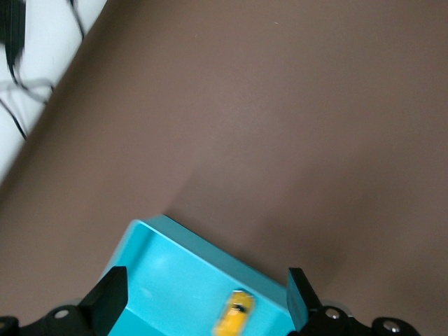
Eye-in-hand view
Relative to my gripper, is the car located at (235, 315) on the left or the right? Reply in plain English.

The car located at (235, 315) is positioned to the gripper's right.

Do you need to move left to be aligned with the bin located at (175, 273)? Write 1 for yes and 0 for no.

1

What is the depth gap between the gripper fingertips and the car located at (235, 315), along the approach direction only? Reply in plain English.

To be level with the car located at (235, 315), the gripper must still advance 33.6 centimetres.

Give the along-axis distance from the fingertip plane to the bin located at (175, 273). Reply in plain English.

For the fingertips to be even with the bin located at (175, 273), the arm must advance 36.9 centimetres.

